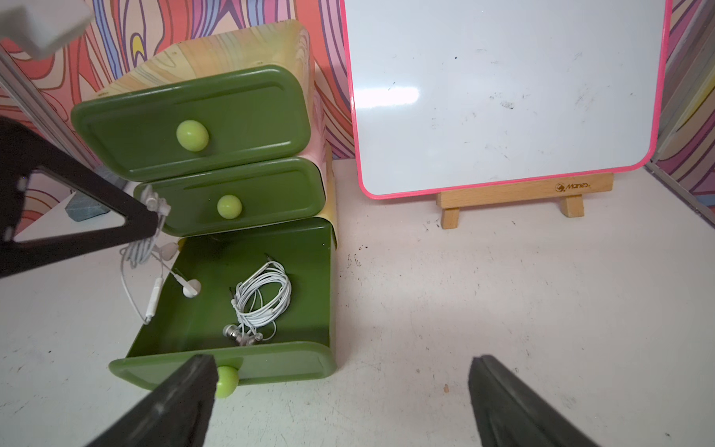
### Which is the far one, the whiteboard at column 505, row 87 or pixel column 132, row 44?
Pixel column 132, row 44

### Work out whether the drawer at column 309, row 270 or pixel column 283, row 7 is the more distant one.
Pixel column 283, row 7

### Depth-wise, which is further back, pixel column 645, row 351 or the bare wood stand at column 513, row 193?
The bare wood stand at column 513, row 193

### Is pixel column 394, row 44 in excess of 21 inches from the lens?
No

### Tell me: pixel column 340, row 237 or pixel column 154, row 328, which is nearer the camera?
Pixel column 154, row 328

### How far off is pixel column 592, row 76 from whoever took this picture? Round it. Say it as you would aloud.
Twelve inches

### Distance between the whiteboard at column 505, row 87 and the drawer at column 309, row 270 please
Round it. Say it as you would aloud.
Thirteen inches

